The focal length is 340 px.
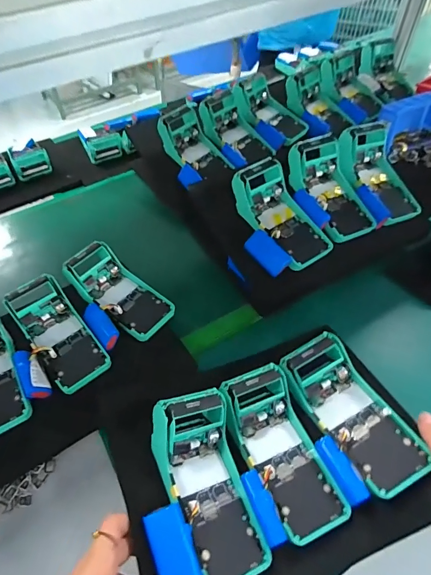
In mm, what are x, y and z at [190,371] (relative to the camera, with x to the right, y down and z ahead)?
(-36, 118, 470)

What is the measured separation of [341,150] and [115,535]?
618 mm

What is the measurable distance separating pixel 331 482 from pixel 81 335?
0.36 metres

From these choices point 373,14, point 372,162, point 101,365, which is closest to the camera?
point 101,365

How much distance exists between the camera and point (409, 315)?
1.853 ft

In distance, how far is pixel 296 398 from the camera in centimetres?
40.6

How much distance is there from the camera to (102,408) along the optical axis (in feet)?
1.34

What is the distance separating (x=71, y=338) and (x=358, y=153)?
21.46 inches

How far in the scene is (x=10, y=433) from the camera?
393 mm

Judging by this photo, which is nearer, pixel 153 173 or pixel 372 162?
pixel 372 162

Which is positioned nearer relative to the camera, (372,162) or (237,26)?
(237,26)

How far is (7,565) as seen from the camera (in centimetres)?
31.9

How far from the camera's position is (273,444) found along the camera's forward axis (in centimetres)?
39.6

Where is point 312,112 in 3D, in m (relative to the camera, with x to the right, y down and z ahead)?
(0.215, -0.393, 0.822)

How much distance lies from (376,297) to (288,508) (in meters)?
0.37

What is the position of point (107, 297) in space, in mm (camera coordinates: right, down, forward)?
(-171, 17, 526)

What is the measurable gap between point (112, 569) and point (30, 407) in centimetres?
22.1

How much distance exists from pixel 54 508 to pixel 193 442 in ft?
0.59

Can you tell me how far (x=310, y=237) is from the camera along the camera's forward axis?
540 millimetres

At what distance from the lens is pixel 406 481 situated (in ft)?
1.15

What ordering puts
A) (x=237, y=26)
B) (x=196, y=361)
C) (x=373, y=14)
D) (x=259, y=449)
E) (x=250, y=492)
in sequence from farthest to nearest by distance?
(x=373, y=14)
(x=196, y=361)
(x=259, y=449)
(x=250, y=492)
(x=237, y=26)

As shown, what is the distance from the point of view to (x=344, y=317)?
583 mm

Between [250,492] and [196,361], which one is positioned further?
[196,361]
